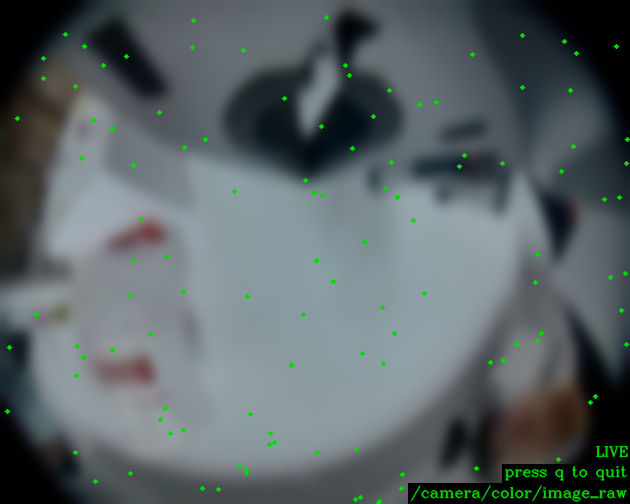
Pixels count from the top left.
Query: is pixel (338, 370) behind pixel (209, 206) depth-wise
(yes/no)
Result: yes
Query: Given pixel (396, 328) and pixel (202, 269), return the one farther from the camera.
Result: pixel (396, 328)
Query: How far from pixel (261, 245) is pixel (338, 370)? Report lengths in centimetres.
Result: 46.7
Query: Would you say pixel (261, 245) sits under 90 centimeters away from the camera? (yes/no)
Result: yes
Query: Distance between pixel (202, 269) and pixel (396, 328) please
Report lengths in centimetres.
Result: 65.1
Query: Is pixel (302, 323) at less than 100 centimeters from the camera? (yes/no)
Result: yes
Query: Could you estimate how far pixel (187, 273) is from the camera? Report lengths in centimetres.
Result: 33.1
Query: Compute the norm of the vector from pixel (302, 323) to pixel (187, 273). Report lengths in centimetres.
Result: 34.7
